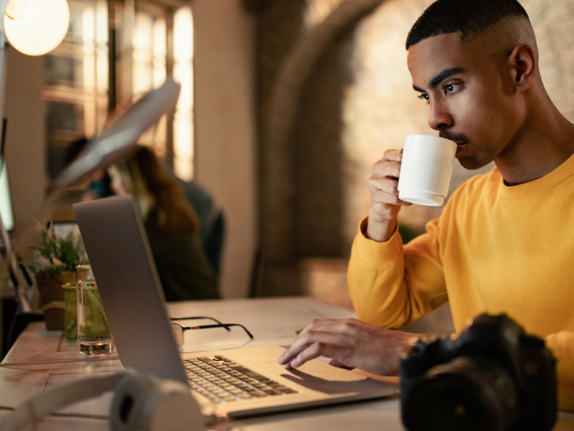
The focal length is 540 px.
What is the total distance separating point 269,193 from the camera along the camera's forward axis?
16.9 ft

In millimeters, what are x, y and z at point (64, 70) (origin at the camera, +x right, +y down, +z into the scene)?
(-1538, -1006, 3847)

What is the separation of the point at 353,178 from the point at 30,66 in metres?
2.57

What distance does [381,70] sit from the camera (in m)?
4.37

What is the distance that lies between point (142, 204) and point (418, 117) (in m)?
2.20

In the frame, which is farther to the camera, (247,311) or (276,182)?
(276,182)

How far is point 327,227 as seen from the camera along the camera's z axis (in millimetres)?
4960

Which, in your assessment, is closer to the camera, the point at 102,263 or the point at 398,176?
the point at 102,263

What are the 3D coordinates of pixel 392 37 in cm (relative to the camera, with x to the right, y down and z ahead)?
(84, -141, 427)

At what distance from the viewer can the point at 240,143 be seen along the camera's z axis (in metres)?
5.03

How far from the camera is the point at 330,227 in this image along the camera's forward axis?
16.2ft

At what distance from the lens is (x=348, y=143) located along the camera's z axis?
4.74 m

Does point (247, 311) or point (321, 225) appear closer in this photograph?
point (247, 311)

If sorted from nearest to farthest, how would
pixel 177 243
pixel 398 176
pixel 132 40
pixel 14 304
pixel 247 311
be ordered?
pixel 398 176 → pixel 247 311 → pixel 14 304 → pixel 177 243 → pixel 132 40

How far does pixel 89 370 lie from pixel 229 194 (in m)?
4.03

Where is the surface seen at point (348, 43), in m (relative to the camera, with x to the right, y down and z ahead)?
(0.54, -1.48, 4.68)

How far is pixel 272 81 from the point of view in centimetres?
500

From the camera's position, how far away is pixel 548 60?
3212 millimetres

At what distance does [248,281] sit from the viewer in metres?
5.09

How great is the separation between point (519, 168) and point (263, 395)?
2.18 feet

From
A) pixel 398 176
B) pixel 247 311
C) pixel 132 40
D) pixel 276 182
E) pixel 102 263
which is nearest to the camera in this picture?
pixel 102 263

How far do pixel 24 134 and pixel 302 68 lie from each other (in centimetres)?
247

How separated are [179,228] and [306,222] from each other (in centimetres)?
259
